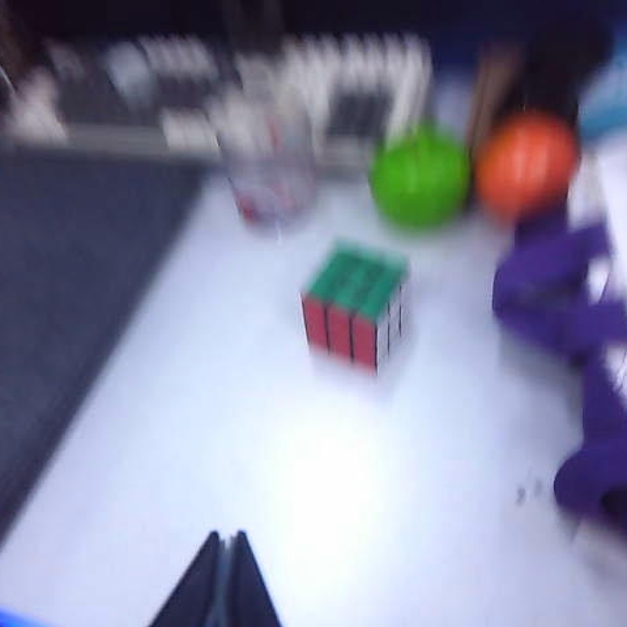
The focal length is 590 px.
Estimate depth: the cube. ~39.6 centimeters
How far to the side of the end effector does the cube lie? right 5.2 centimeters
